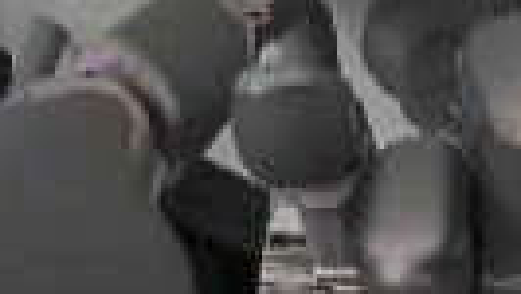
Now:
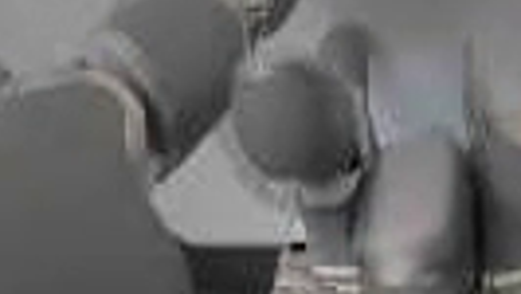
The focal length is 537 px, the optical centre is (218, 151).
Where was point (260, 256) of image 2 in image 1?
hidden
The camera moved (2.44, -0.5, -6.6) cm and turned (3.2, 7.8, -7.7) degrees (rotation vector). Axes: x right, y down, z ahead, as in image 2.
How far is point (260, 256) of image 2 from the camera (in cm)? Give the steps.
Same point in image 1: hidden, so can't triangulate
Depth ≈ 35.0 cm
